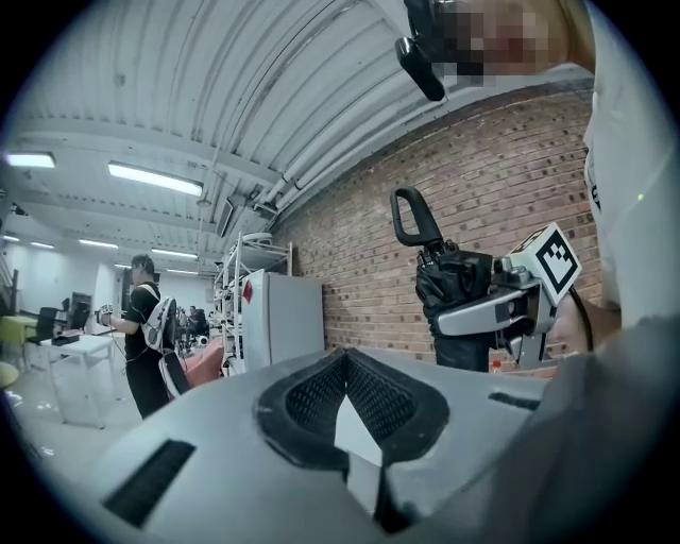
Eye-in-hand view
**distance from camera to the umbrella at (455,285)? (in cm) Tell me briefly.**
From where the picture was taken, the umbrella at (455,285) is about 17 centimetres away.

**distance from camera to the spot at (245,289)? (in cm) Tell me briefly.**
From where the picture was taken, the spot at (245,289) is about 115 centimetres away.

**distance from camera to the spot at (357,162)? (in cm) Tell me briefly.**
From where the picture was taken, the spot at (357,162) is about 137 centimetres away.

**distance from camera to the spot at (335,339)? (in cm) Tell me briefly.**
From where the picture was taken, the spot at (335,339) is about 135 centimetres away.

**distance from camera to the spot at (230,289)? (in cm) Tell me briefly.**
From where the picture was taken, the spot at (230,289) is about 149 centimetres away.

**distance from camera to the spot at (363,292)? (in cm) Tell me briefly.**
From where the picture was taken, the spot at (363,292) is about 120 centimetres away.

